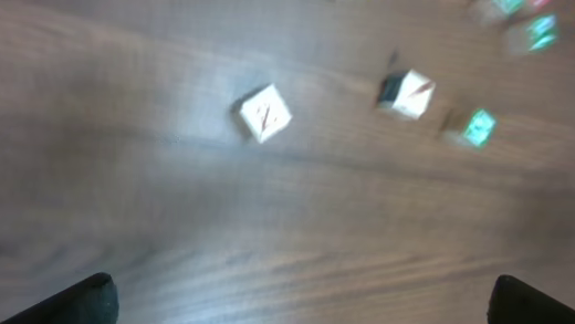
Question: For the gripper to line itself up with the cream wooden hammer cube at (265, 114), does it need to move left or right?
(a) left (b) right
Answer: a

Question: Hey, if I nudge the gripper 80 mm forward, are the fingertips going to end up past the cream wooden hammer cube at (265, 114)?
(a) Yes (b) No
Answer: b

